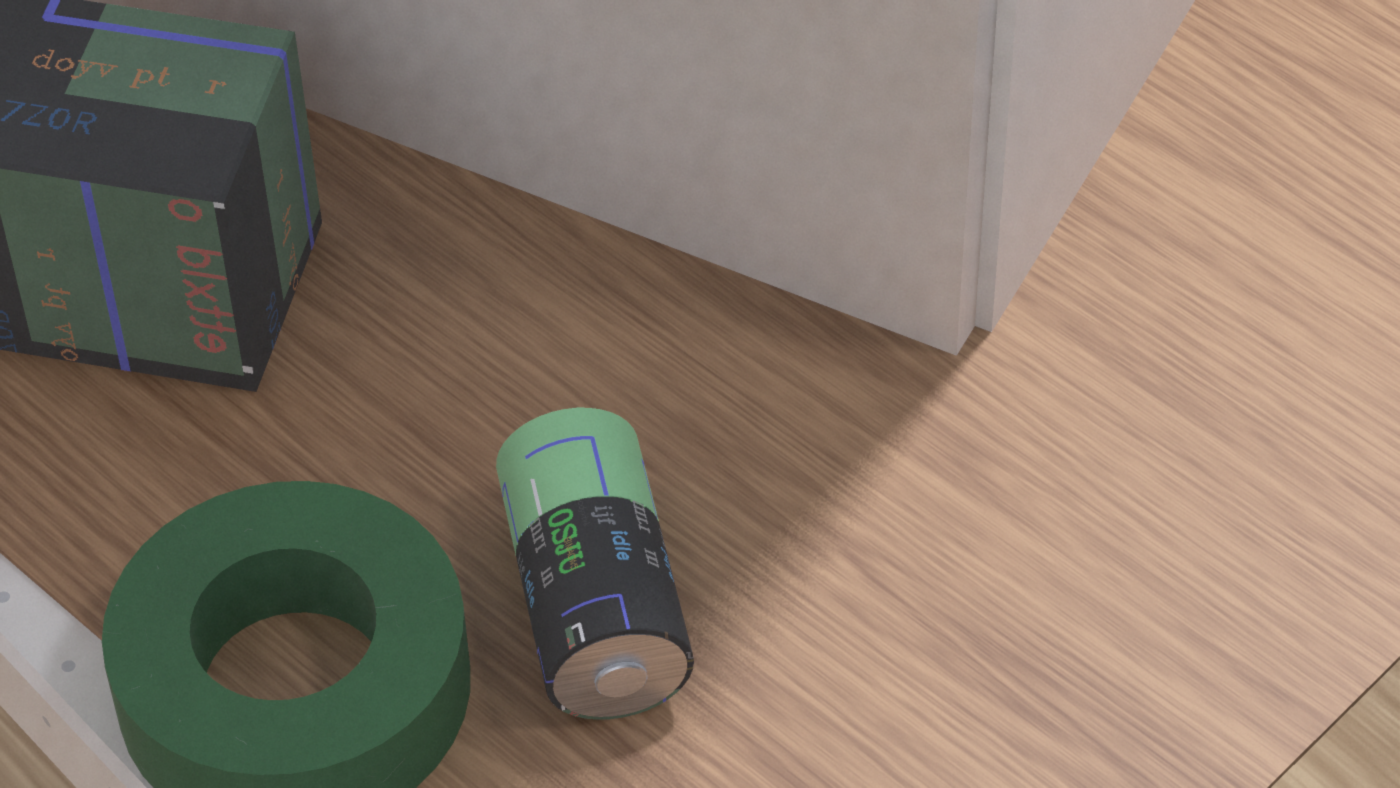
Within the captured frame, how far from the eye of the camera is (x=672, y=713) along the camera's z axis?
61.8 centimetres

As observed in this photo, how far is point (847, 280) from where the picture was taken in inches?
26.32

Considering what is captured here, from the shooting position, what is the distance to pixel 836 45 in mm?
623

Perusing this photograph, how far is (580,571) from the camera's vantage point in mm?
606

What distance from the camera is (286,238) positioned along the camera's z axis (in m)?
0.668

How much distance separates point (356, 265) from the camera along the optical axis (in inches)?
26.99

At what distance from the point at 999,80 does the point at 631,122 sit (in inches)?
3.11

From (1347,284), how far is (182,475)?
0.224m

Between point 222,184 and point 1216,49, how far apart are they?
213mm

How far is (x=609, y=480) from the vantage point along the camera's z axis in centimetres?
61.9

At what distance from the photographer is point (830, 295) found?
26.55 inches

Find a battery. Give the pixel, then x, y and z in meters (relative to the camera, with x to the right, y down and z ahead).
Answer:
(593, 564), at (-0.018, 0.029, 0.607)

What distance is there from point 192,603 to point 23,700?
0.048 m

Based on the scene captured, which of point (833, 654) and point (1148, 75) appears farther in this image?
point (1148, 75)

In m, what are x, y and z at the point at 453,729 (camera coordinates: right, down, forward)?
(-0.043, 0.058, 0.613)

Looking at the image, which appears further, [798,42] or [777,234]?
[777,234]

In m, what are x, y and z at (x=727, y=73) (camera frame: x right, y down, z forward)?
(0.005, -0.058, 0.642)
